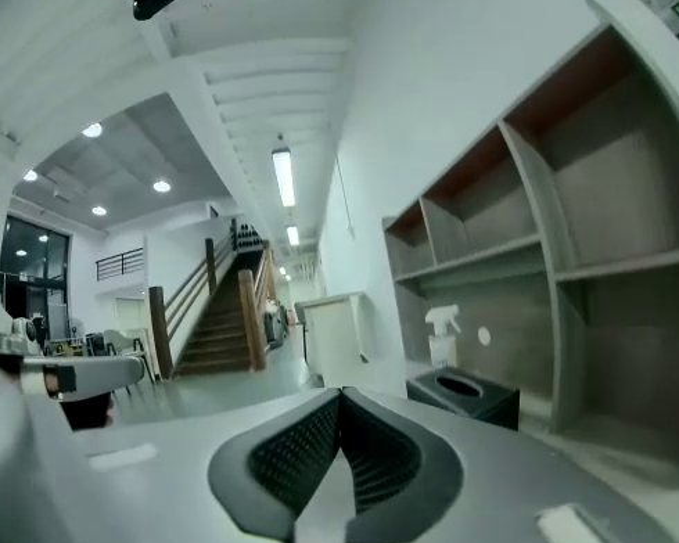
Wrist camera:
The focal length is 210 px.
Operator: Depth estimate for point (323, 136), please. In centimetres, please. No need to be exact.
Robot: 219 cm
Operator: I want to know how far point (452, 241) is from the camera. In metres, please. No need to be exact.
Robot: 0.55 m
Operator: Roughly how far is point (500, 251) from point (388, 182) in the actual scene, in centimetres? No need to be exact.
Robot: 82 cm
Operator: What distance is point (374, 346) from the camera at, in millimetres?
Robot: 1655 mm
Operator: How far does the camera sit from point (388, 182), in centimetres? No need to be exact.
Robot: 103 cm
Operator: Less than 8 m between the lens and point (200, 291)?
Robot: yes
